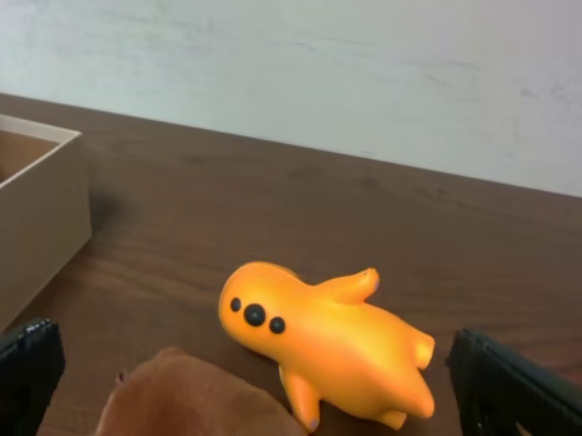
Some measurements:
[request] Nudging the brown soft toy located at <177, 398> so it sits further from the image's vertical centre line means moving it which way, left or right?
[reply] left
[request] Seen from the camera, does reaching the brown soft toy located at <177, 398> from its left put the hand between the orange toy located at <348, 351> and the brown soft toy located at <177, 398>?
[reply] no
